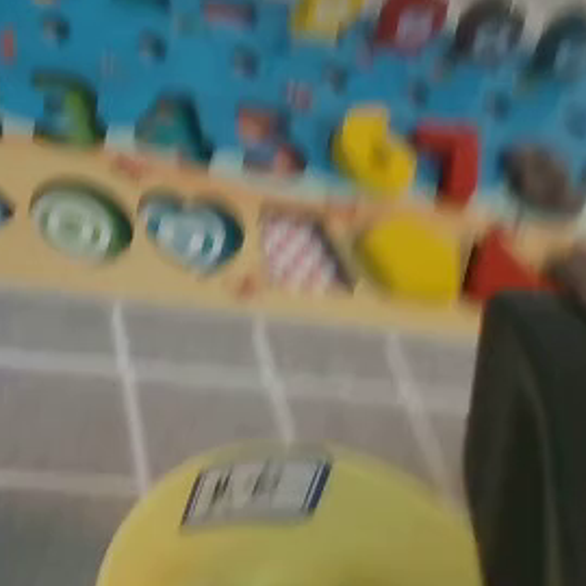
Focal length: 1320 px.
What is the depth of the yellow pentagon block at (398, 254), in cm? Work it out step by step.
Real span ≈ 3.8 cm
Edges: (358, 248), (460, 265)
Apparent span = √((460 - 358)² + (265 - 248)²) = 103 px
Depth = focal length · real span / apparent span = 1320 · 3.8 / 103 = 48.7 cm
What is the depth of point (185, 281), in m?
0.43
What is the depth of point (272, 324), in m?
0.42
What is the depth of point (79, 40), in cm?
50.0
